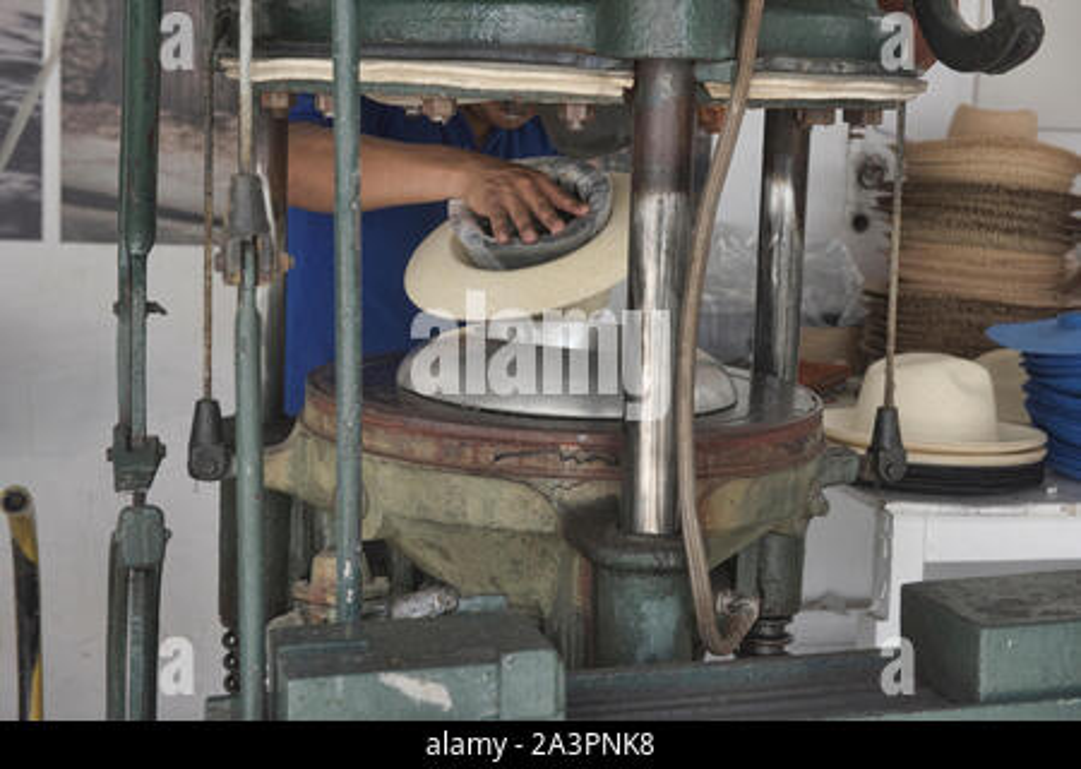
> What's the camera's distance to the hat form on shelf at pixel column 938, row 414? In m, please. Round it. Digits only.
4.0
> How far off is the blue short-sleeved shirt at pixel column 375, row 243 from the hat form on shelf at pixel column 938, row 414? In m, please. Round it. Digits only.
1.2
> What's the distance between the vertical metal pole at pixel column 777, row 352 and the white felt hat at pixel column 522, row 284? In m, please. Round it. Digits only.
0.6
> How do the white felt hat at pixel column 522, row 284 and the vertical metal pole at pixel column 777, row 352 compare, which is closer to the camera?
white felt hat
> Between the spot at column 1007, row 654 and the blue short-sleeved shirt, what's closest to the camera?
spot at column 1007, row 654
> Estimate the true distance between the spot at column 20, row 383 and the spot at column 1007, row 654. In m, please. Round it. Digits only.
3.0
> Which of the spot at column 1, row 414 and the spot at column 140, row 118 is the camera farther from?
spot at column 1, row 414
